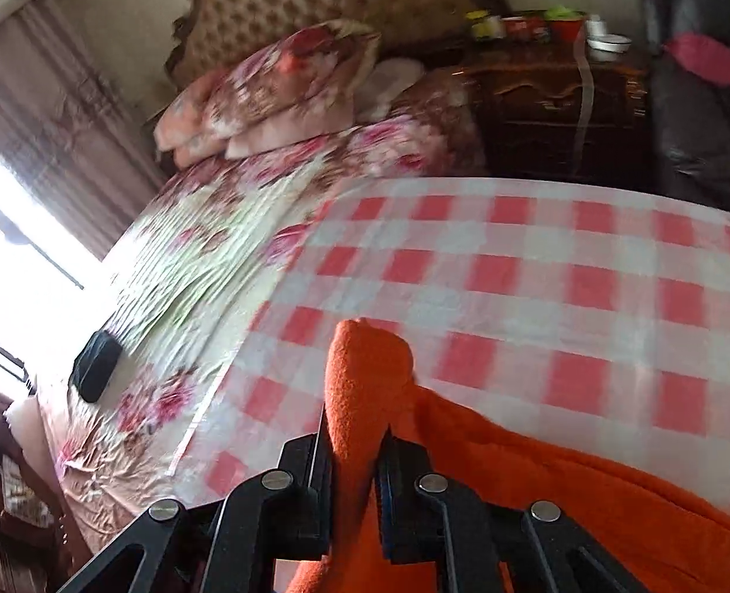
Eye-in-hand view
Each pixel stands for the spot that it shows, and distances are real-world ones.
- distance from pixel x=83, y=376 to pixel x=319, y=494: 1.209m.
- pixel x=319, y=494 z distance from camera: 0.074m.
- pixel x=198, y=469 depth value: 0.408m.
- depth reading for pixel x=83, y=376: 0.872m.
